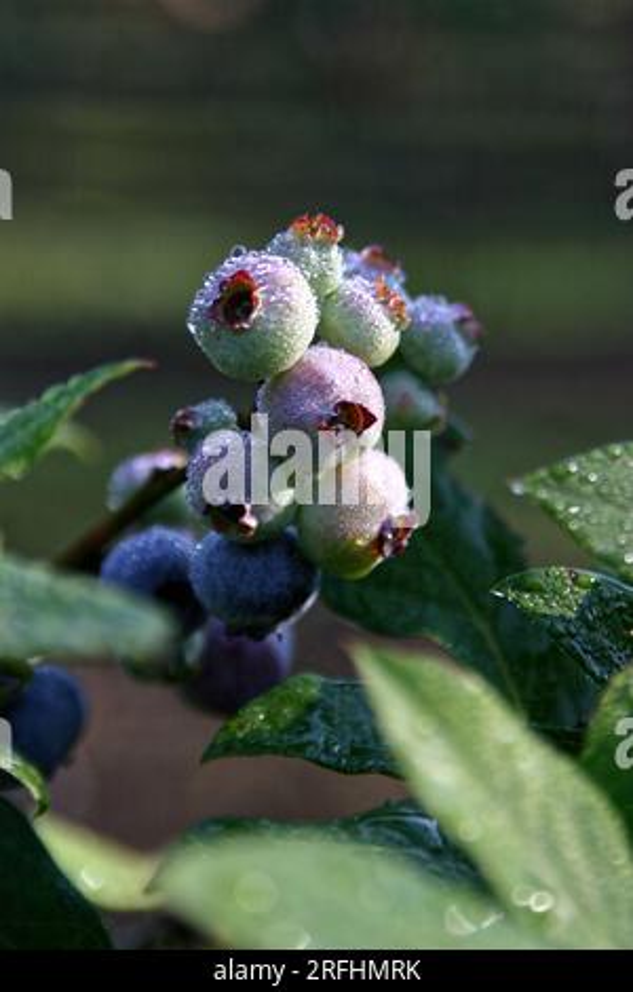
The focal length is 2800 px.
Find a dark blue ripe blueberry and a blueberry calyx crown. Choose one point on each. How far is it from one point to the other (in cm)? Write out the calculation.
Dark blue ripe blueberry: at (254, 581), depth ≈ 31.3 cm
Blueberry calyx crown: at (237, 300), depth ≈ 29.6 cm
Gap across the image ≈ 3.0 cm
Depth gap = 31.3 − 29.6 = 1.7 cm
Distance = √(gap across the image² + depth gap²) = √(3.0² + 1.7²) = 3.4 cm
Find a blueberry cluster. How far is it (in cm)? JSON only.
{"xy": [317, 395], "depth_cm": 29.3}
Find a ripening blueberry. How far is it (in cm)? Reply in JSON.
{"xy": [254, 315], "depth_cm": 29.2}
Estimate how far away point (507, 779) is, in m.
0.224
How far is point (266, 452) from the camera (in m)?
0.301
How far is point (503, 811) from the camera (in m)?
0.223
